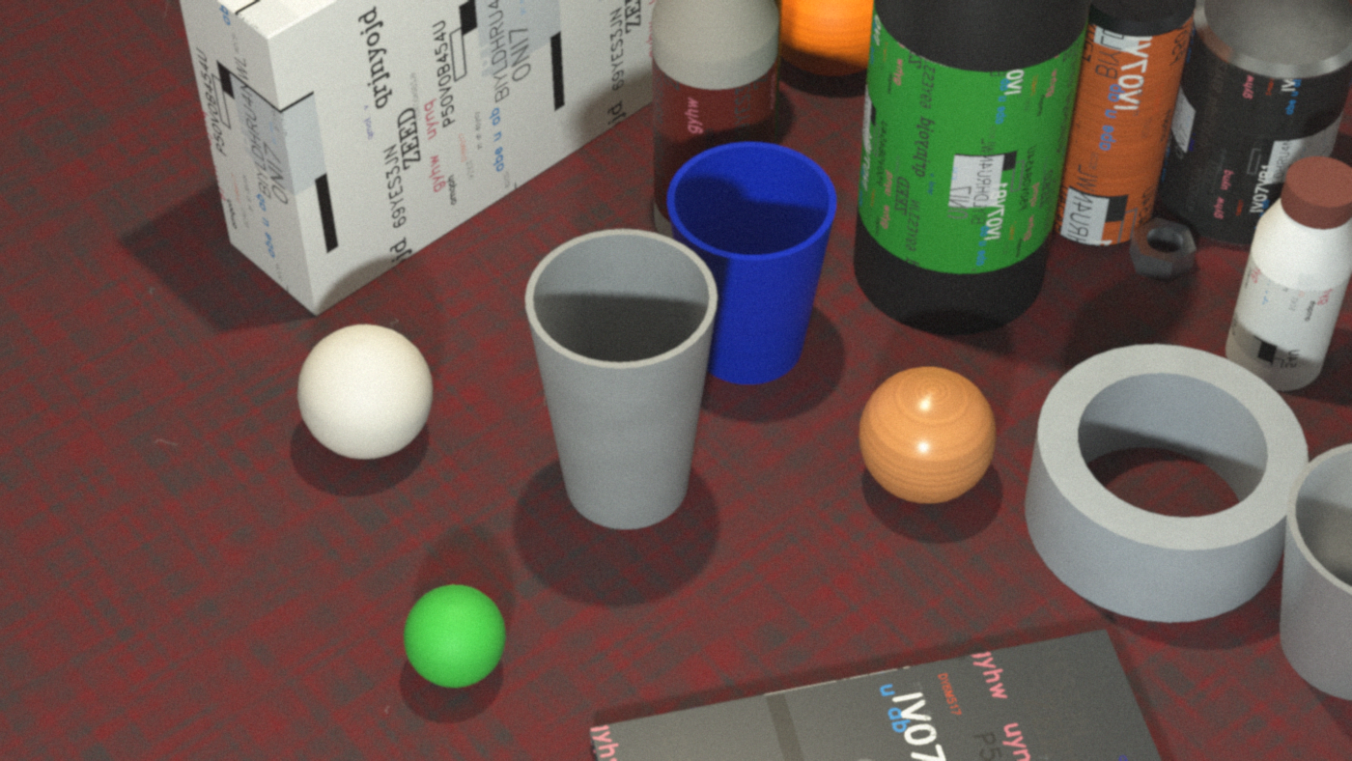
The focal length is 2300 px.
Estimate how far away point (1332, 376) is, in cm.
101.5
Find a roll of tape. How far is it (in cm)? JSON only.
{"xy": [1184, 421], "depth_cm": 97.2}
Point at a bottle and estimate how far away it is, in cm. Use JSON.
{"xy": [1295, 276], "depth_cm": 95.8}
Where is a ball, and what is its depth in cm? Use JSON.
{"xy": [454, 635], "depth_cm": 88.1}
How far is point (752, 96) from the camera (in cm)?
99.7
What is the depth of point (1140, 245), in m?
1.050
